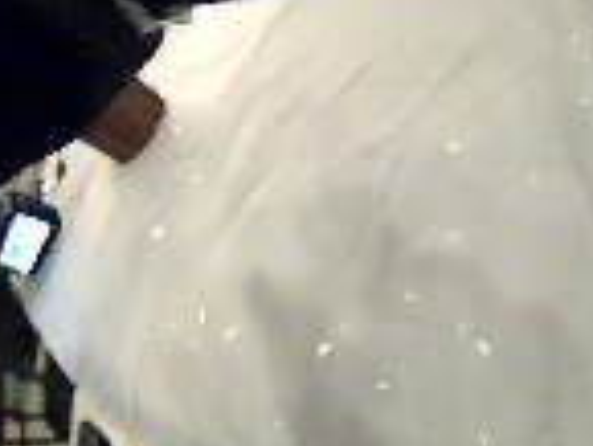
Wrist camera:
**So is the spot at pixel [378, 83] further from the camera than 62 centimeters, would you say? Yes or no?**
no

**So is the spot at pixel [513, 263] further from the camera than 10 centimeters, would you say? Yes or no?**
yes

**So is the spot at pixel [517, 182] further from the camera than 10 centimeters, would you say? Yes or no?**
yes

